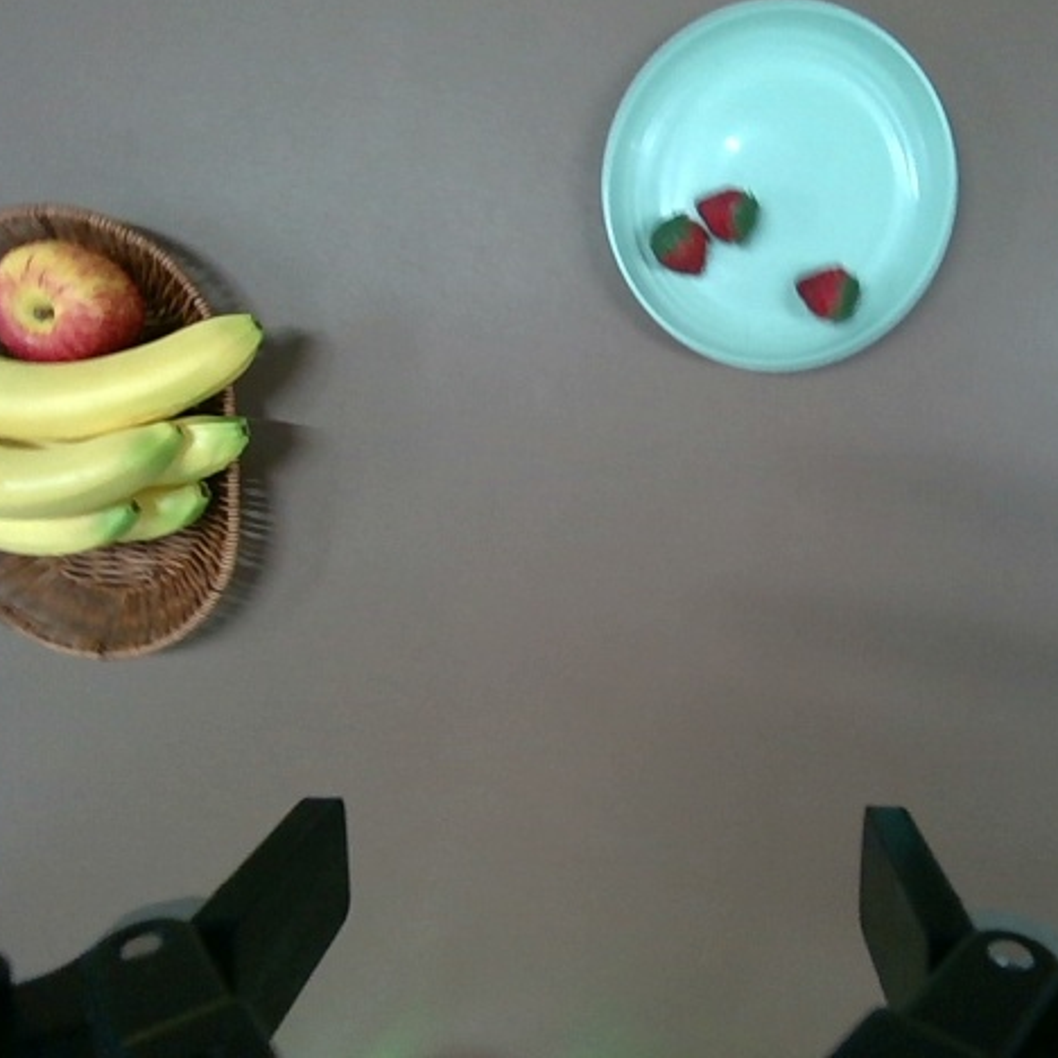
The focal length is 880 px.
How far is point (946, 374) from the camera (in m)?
0.538
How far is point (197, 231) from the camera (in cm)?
53.7
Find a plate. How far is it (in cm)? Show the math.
Position in the image: (835, 109)
Edge pixels: (602, 185), (957, 185)
Span in the image = 957 − 602 = 355 px
True span ≈ 20.1 cm
Distance = focal length × true span / span in the image = 880 × 20.1 / 355 = 49.8 cm
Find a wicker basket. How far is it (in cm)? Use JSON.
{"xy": [114, 620], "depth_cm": 57.7}
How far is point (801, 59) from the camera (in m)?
0.495
